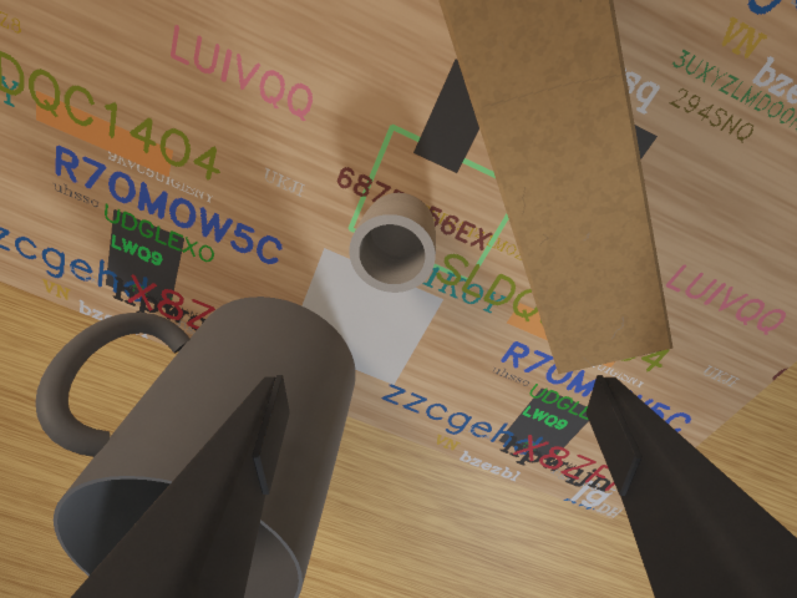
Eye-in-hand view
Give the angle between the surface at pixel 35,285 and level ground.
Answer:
Roughly 1°.
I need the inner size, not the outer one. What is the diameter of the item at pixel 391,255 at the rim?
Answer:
Roughly 3 cm.
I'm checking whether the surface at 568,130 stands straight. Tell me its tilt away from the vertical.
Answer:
Roughly 90°.
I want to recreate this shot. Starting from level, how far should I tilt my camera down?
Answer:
Roughly 58°.
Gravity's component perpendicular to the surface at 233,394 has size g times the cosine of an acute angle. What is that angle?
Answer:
Roughly 90°.
